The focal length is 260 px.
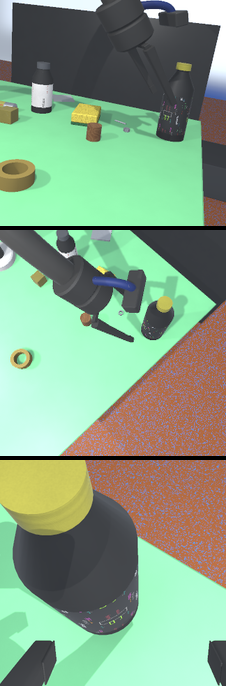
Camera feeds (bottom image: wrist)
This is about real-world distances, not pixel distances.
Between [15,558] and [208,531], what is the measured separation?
974mm

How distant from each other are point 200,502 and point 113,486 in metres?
0.363

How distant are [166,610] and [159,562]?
0.046m

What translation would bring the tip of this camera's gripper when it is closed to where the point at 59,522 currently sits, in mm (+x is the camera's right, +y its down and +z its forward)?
(-26, -54, -42)

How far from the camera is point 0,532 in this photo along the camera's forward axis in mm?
269

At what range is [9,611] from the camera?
24.0 cm

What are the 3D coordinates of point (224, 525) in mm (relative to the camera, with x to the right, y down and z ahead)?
(429, -182, 995)

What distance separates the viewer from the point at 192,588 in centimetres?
23.1

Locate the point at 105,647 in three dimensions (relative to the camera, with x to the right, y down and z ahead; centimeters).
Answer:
(-0.6, 6.2, 22.1)

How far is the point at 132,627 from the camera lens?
0.735ft

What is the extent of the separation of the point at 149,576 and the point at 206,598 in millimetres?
53

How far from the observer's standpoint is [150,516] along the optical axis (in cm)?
103.9

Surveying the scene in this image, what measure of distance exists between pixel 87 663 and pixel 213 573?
81.6 cm

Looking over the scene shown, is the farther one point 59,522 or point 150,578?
point 150,578

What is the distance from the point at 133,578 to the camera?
138mm

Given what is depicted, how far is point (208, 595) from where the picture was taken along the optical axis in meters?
0.227

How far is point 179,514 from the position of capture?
103.0cm

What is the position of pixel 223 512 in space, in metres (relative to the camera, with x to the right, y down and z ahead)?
(0.433, -0.239, 1.016)

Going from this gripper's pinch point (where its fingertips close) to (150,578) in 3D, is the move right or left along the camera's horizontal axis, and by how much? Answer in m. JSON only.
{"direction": "right", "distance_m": 0.025}

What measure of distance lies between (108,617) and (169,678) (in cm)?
8.7

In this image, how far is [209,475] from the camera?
1.081 metres
